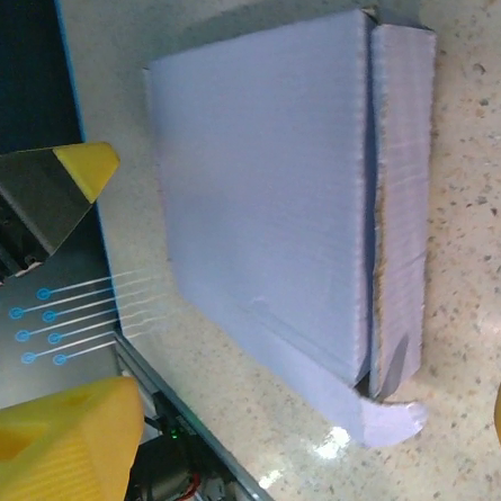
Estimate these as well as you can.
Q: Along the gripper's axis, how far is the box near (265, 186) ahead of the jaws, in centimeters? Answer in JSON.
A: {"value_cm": 11.5}
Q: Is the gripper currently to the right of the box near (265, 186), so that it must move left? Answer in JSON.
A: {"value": true}
